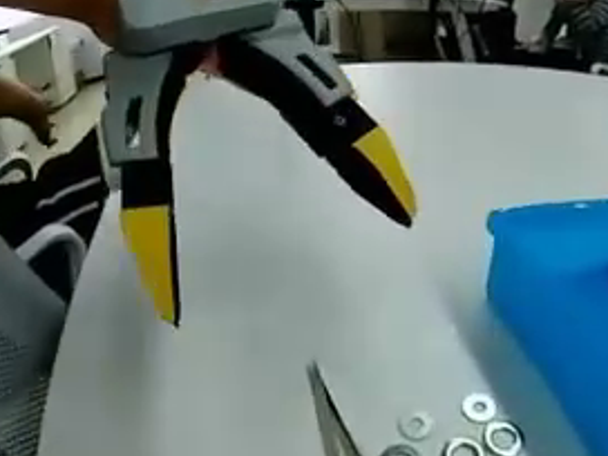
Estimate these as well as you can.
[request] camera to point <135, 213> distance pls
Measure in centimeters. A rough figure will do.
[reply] 19 cm
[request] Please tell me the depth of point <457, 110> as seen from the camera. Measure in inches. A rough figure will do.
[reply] 21 in
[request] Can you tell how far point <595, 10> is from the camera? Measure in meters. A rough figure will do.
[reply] 1.61 m
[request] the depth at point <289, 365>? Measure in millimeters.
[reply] 226 mm
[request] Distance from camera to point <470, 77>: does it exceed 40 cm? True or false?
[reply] true
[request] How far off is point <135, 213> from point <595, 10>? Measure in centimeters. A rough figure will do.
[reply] 213 cm
